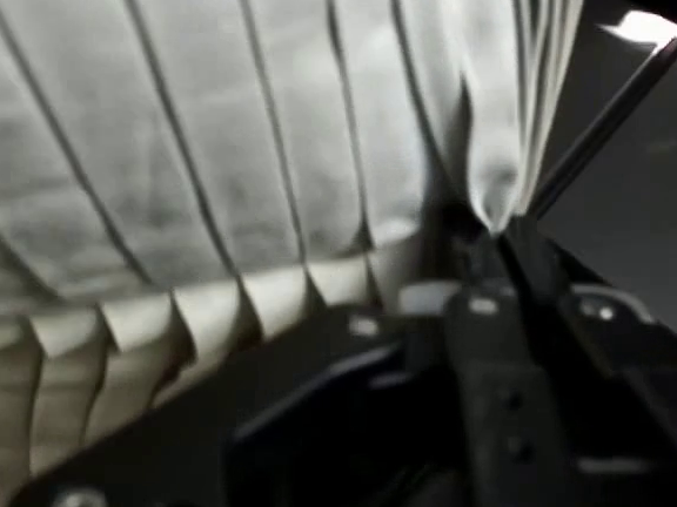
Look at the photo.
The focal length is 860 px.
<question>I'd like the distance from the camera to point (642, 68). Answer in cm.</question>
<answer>I'd say 128.9cm.</answer>
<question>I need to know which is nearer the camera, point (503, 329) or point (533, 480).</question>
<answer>I'd say point (533, 480).</answer>
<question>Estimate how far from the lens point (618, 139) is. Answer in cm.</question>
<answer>Point (618, 139) sits about 130.8cm away.</answer>
